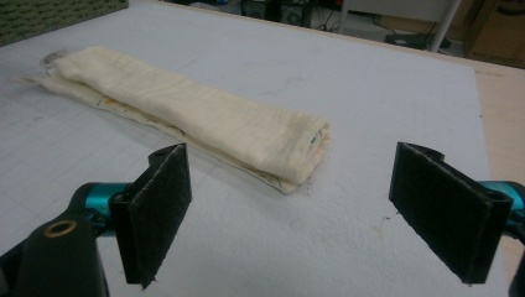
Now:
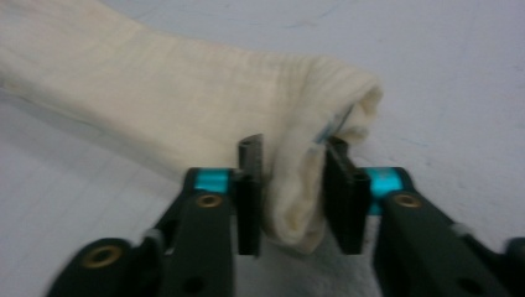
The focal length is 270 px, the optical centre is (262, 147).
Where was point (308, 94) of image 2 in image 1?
[272, 121]
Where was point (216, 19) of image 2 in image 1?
[214, 84]
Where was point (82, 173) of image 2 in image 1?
[131, 155]
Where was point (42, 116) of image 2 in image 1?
[93, 124]
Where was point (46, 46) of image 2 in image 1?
[106, 82]
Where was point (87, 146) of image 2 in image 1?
[132, 142]
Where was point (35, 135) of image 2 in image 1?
[89, 134]
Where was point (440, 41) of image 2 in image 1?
[336, 109]
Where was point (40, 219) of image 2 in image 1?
[103, 177]
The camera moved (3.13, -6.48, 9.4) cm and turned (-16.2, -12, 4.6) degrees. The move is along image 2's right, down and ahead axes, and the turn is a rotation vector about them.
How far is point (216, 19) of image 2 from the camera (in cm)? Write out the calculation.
Same point in image 1: (214, 84)
Lens distortion: small
With the camera's turn undone = (214, 84) rotated by (16.2, 12, -4.6) degrees = (261, 0)
Shift in x = 261 - 216 = 45 px
Pixels from centre = 261 - 262 = -1 px
Depth = (focal length * move right - pixels from centre * move ahead) / shift = (270 * 3.13 - (-1) * 9.4) / 45 = (845.1 - (-9.4)) / 45 = 854.5 / 45 = 19.0 cm
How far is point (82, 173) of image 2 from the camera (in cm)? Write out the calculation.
Same point in image 1: (131, 155)
Lens distortion: small
With the camera's turn undone = (131, 155) rotated by (16.2, 12, -4.6) degrees = (191, 87)
Shift in x = 191 - 82 = 109 px
Pixels from centre = 191 - 262 = -71 px
Depth = (focal length * move right - pixels from centre * move ahead) / shift = (270 * 3.13 - (-71) * 9.4) / 109 = (845.1 - (-667.4)) / 109 = 1512.5 / 109 = 13.9 cm
